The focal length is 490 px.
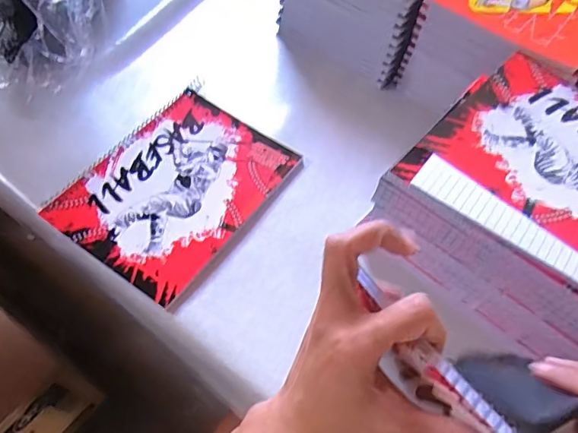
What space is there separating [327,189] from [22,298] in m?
0.97

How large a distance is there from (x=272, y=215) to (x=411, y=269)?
0.13 meters

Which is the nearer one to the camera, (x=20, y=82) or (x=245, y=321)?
(x=245, y=321)

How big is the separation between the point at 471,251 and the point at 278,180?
0.19 m

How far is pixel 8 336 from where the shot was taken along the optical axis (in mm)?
815

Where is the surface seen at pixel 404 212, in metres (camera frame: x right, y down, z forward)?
(0.089, -0.003, 0.374)

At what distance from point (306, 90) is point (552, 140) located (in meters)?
0.27

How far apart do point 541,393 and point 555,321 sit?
101 millimetres

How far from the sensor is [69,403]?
858 millimetres

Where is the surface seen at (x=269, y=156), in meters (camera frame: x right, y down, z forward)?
(-0.019, -0.058, 0.480)

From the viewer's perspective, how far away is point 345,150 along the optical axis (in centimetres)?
49.5

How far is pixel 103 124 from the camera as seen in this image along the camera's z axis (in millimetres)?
527

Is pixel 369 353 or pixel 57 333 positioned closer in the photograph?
pixel 369 353

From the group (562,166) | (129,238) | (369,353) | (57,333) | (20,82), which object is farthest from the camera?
(57,333)

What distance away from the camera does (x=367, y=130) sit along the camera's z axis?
516mm

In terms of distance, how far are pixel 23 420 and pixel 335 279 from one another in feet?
2.40

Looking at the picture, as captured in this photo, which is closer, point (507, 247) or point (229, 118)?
point (507, 247)

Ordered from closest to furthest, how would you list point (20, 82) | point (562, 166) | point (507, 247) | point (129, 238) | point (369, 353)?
point (369, 353) → point (507, 247) → point (562, 166) → point (129, 238) → point (20, 82)

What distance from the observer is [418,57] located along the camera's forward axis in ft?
1.65

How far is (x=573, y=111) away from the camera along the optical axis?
0.40 m

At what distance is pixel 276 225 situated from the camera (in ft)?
1.45

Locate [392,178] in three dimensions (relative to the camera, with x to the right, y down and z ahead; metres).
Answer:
(0.077, -0.029, 0.366)

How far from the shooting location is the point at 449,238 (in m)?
0.36
